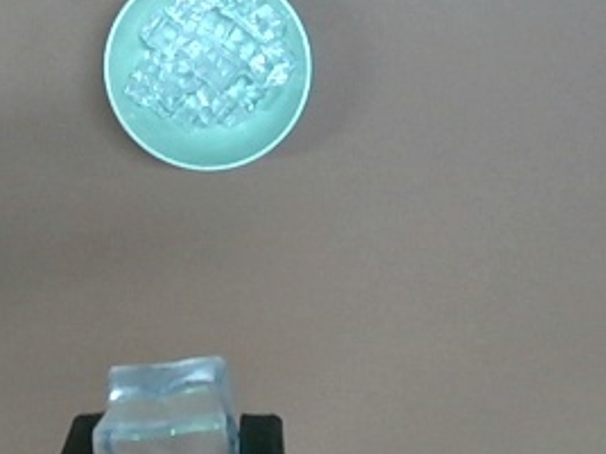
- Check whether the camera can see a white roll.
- Nope
